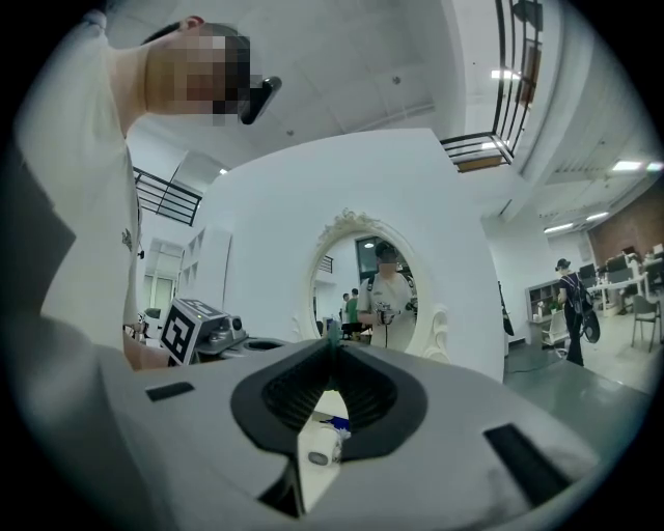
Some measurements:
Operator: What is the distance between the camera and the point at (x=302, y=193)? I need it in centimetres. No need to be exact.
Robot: Approximately 91 centimetres
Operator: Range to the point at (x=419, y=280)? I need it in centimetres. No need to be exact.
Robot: Approximately 47 centimetres
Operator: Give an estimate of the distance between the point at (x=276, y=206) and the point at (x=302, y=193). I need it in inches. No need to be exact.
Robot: Approximately 9 inches
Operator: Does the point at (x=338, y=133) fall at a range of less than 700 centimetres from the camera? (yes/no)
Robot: Yes
